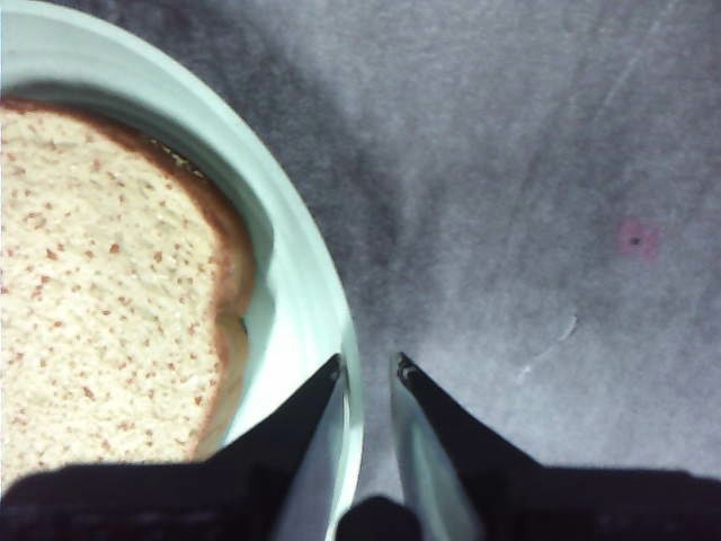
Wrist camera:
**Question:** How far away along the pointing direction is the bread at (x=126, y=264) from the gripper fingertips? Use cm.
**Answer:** 1.3 cm

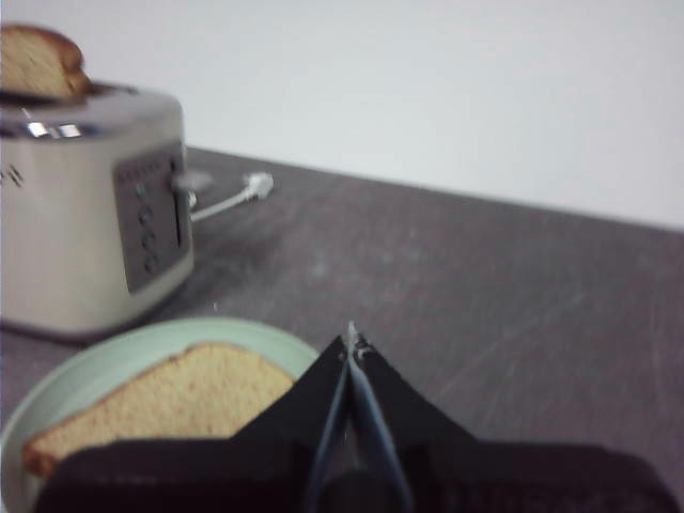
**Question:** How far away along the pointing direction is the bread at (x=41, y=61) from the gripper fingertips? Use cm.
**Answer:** 26.8 cm

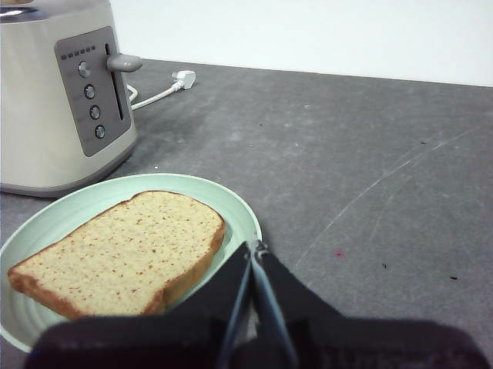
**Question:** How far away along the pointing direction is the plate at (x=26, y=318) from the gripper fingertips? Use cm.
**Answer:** 7.0 cm

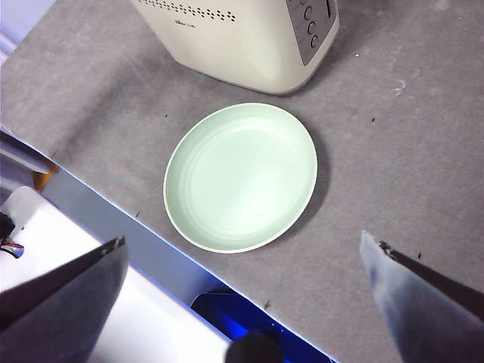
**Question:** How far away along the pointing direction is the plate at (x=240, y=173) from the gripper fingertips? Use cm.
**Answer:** 29.5 cm

